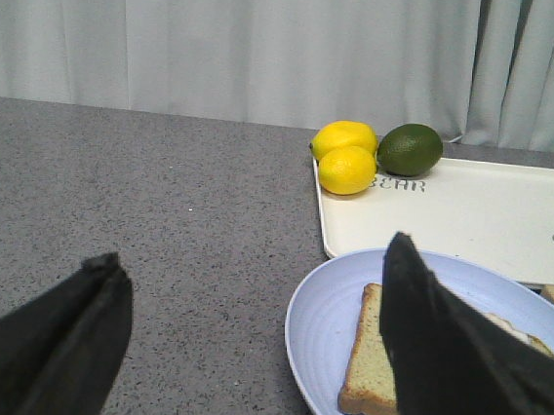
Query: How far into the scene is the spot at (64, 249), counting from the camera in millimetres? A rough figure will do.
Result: 431
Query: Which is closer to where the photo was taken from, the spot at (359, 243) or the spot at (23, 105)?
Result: spot at (359, 243)
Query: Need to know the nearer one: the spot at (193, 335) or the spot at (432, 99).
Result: spot at (193, 335)
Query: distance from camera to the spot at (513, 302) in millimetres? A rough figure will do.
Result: 402
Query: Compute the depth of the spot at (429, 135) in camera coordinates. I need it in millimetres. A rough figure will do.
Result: 604
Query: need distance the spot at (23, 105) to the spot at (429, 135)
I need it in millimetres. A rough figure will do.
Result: 592
